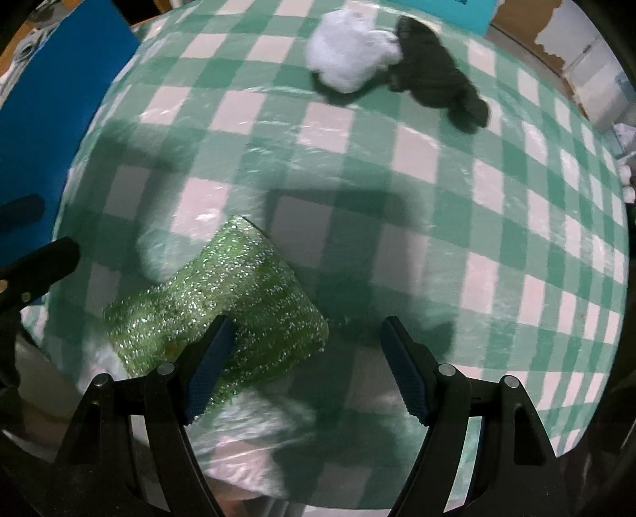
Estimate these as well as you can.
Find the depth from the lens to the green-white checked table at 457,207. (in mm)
132 mm
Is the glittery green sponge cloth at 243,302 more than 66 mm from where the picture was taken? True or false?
True
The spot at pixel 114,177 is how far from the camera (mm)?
124 mm
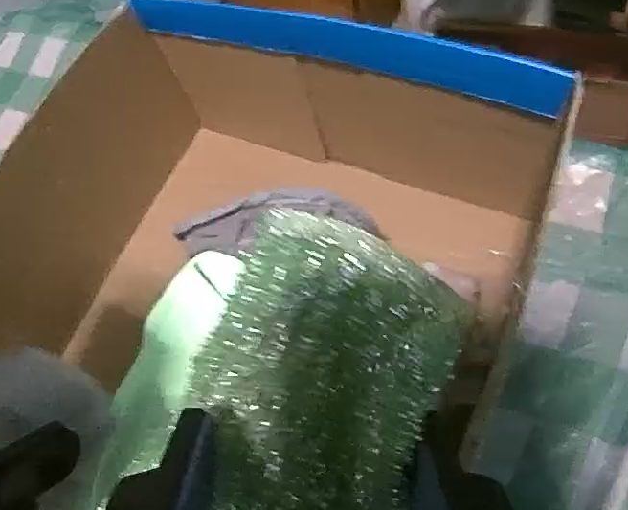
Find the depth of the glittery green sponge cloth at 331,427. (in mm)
124 mm
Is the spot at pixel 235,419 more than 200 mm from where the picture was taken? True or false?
False
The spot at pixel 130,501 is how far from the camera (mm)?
87 mm
